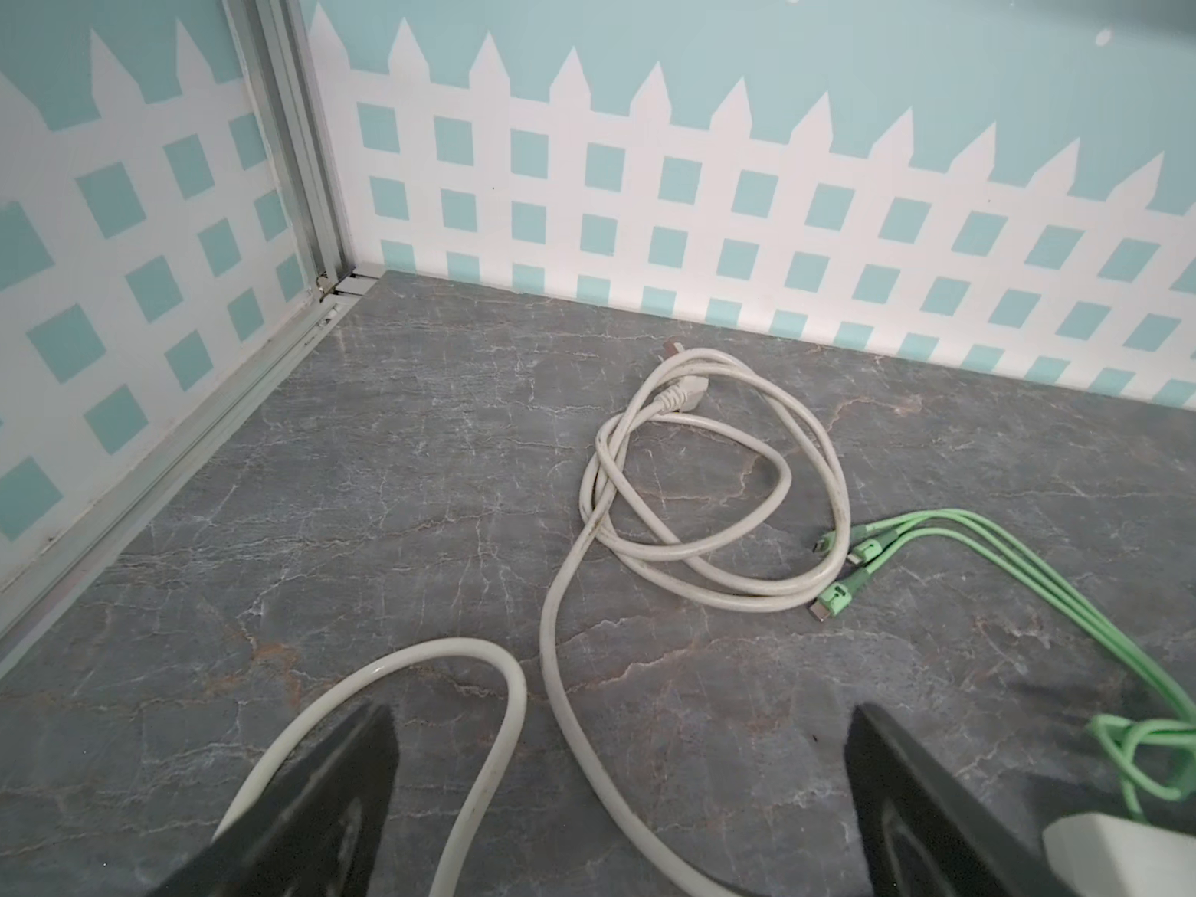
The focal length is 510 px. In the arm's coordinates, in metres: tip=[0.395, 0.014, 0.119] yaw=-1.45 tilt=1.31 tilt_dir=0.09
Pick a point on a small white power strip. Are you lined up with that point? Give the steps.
Small white power strip: at (1146, 872)
Going straight down, the gripper lands at: (571, 884)
Offset right in the image ≈ 0.182 m
Offset up in the image ≈ 0.000 m
Image right, in the arm's axes = (cos(yaw), sin(yaw)) = (cos(-1.45), sin(-1.45)) = (0.121, -0.993)
Image up, in the arm's axes = (-sin(yaw), cos(yaw)) = (0.993, 0.121)
Move = offset right · image right + offset up · image up = 0.182 · (0.121, -0.993) + 0.000 · (0.993, 0.121) = (0.022, -0.181) m
New position = tip + move = (0.395, 0.014) + (0.022, -0.181) = (0.417, -0.167) m
Distance to move = √(0.022² + (-0.181)²) = 0.182 m
Lined up (within 0.02 m)? 0.182 ≥ 0.02, so no
